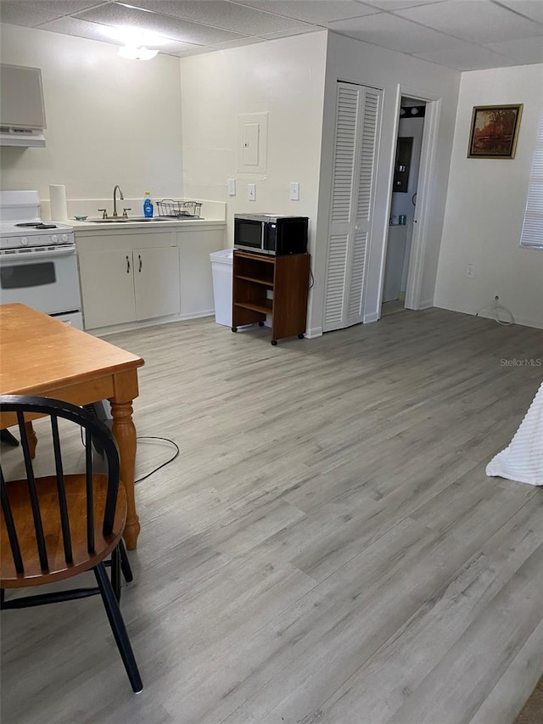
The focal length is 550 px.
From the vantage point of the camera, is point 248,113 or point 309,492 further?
point 248,113

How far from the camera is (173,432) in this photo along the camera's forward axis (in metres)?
2.93

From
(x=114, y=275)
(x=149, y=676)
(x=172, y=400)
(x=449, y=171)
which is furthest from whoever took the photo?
(x=449, y=171)

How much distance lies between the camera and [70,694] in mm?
1464

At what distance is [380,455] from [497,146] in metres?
3.83

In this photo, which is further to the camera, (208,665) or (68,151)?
(68,151)

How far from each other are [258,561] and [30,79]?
12.4ft

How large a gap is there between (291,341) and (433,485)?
7.48 feet

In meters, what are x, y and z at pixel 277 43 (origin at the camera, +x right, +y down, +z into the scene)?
(0.04, -2.48, 4.28)

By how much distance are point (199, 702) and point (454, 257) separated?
5.18 meters

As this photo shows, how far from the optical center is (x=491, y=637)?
1693 millimetres

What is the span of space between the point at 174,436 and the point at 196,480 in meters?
0.46

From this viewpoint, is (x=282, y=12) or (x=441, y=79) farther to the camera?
(x=441, y=79)

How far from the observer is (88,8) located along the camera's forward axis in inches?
141

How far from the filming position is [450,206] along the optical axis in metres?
5.66

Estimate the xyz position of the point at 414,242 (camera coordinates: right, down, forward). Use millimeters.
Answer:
(1471, -1231, 5652)

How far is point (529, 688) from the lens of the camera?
1.52 m

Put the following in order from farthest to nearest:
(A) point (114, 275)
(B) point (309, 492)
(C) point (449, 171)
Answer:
1. (C) point (449, 171)
2. (A) point (114, 275)
3. (B) point (309, 492)

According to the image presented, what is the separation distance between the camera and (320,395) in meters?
3.48

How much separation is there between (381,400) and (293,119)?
2380mm

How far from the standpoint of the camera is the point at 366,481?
2.52m

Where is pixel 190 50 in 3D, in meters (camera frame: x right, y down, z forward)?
(-0.71, -2.72, 4.79)

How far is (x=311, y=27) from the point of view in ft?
12.7
